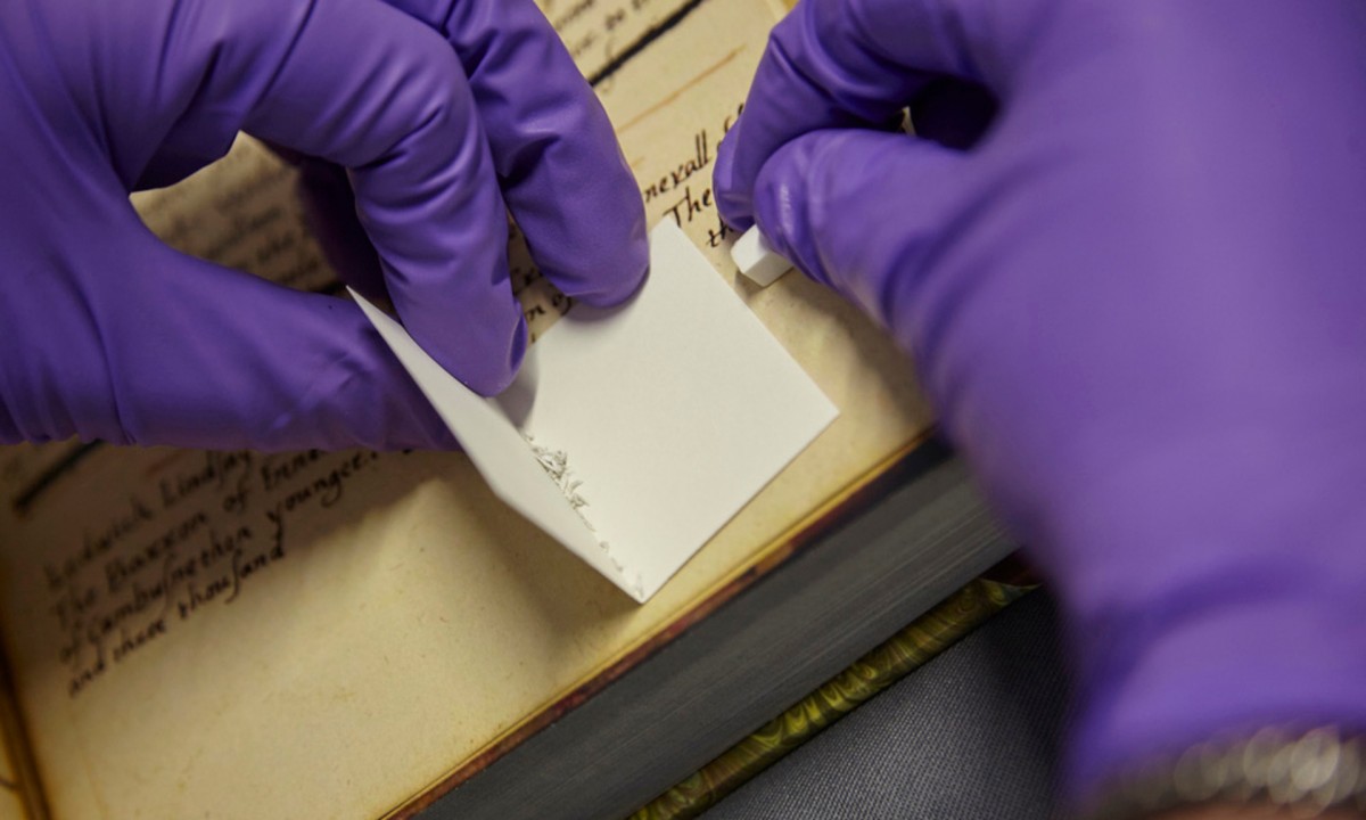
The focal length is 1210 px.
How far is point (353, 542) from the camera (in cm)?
18.9
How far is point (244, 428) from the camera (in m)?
0.18
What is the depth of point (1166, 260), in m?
0.12
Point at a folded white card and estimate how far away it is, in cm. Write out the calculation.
Pixel: (635, 418)
Opposite edges: (463, 443), (820, 390)
Size in pixels = √((820 − 463)² + (443 − 390)²) = 361 px
Actual size ≈ 5.2 cm
Distance = focal length × actual size / size in pixels = 1210 × 5.2 / 361 = 17.4 cm
